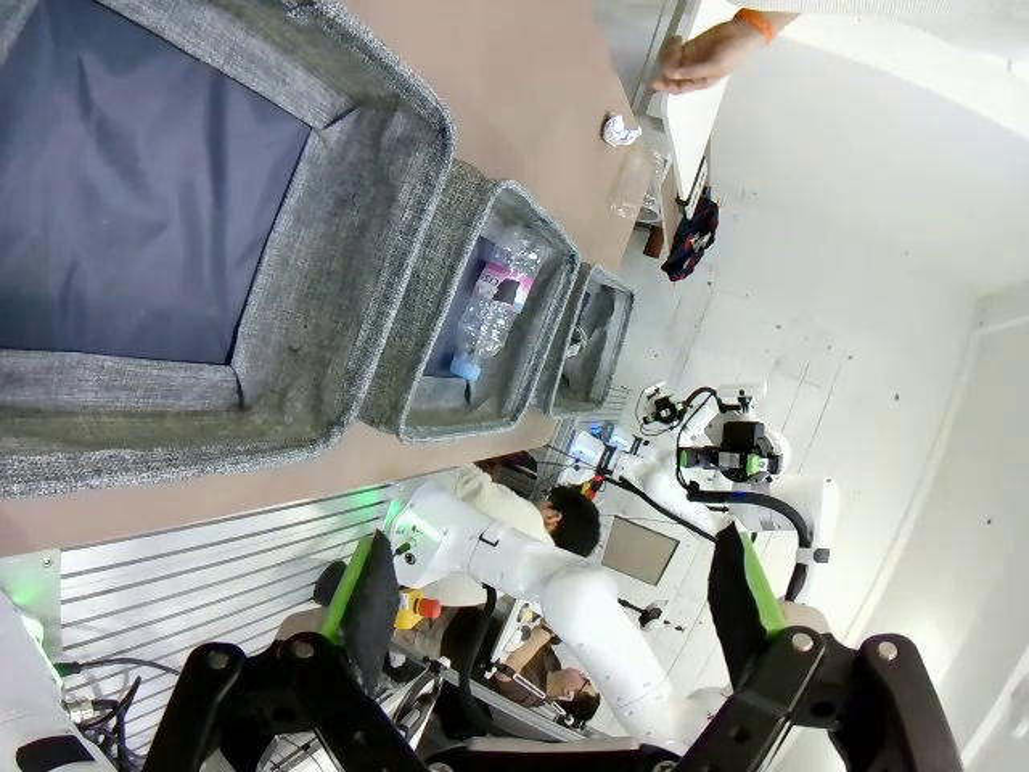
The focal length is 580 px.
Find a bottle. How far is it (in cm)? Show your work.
Pixel: (505, 280)
Opposite edges: (473, 293), (517, 313)
Span in pixels = √((517 - 473)² + (313 - 293)²) = 48 px
Actual span ≈ 5.1 cm
Depth = focal length × actual span / span in pixels = 580 × 5.1 / 48 = 61.6 cm
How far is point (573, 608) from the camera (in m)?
0.866
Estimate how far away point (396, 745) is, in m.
0.079
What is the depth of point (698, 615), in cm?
341.0
